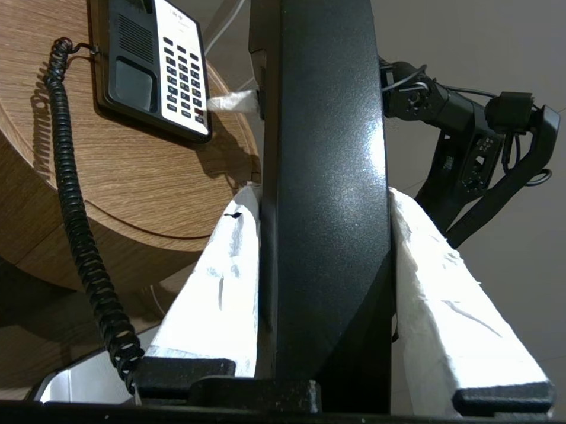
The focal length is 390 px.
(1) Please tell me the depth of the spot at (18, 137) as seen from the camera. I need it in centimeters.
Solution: 35.1 cm
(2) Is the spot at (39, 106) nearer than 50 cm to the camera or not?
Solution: Yes
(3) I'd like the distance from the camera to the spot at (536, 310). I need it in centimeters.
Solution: 86.9 cm
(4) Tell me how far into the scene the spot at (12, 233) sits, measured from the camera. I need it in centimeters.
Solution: 40.4 cm
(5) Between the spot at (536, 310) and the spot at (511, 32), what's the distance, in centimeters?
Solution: 62.4 cm
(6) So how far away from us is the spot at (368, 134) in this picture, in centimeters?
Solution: 11.4 cm
